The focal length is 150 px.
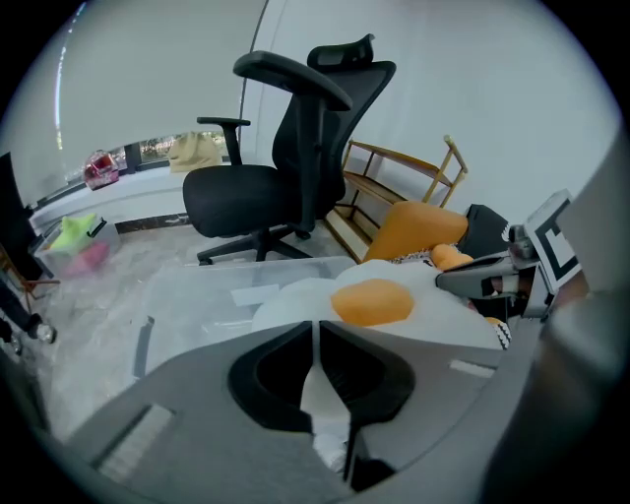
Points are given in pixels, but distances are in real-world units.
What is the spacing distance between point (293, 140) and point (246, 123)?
0.25m

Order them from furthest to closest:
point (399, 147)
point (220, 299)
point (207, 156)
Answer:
point (399, 147) > point (207, 156) > point (220, 299)

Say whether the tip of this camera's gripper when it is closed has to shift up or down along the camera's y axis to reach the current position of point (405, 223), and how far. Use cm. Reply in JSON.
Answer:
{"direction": "up", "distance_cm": 12.1}

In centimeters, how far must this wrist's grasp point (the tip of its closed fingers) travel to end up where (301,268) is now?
34.7

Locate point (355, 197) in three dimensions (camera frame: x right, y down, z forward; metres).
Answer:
(0.361, -0.481, 1.268)

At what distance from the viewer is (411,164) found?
0.64 meters

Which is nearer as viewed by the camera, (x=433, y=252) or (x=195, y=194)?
(x=195, y=194)

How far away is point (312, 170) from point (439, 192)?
2.925 feet

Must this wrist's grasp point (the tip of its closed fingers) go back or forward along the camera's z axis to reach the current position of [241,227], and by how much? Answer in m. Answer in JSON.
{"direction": "forward", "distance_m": 0.233}

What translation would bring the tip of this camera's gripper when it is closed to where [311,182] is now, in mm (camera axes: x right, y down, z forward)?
(-17, -214, 221)

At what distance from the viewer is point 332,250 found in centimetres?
103.5

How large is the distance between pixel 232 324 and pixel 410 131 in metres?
1.52

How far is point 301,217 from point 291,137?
445mm

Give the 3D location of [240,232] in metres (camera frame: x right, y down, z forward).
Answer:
(-0.188, -0.046, 0.351)

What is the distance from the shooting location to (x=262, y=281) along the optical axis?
1.413 ft

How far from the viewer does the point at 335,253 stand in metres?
1.02

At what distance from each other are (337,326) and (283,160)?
786mm

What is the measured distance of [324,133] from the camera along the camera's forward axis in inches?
18.21

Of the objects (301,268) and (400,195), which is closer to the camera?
(301,268)

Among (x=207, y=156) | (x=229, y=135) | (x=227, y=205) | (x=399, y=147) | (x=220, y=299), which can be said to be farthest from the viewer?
(x=399, y=147)

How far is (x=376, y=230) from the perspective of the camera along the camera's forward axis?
1.11 meters

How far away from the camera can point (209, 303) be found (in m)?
0.41

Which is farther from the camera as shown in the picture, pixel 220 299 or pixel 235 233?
pixel 220 299

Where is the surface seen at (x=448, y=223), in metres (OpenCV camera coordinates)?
(0.463, -0.094, 0.415)

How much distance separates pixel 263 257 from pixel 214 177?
38.6 centimetres

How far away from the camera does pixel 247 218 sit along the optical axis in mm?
342

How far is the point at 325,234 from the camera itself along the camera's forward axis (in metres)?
1.15
